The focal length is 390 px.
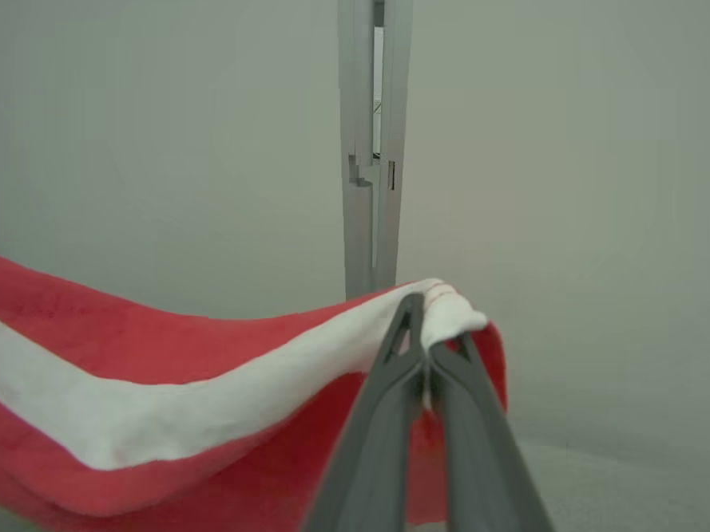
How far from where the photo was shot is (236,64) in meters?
0.50

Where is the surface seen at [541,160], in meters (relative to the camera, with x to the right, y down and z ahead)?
(0.205, -0.117, 0.414)

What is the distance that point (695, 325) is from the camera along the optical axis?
0.42 m

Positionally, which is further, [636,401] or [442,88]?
[636,401]

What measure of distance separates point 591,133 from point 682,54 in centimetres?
10.4

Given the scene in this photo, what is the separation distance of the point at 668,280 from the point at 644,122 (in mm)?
183

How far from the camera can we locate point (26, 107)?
65.8 cm

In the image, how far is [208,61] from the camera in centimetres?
51.6

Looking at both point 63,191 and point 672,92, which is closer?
point 672,92

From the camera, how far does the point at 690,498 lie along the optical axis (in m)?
0.25

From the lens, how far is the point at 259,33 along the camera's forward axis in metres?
0.48

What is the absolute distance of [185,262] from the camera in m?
0.67

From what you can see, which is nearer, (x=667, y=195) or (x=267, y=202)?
(x=667, y=195)

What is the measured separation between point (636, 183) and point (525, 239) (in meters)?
0.13

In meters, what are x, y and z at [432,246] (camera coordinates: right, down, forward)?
(0.100, -0.024, 0.503)

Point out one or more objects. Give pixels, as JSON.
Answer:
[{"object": "garment", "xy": [141, 361]}]

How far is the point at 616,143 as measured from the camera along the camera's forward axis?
14.96 inches

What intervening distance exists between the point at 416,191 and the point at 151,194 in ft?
1.34
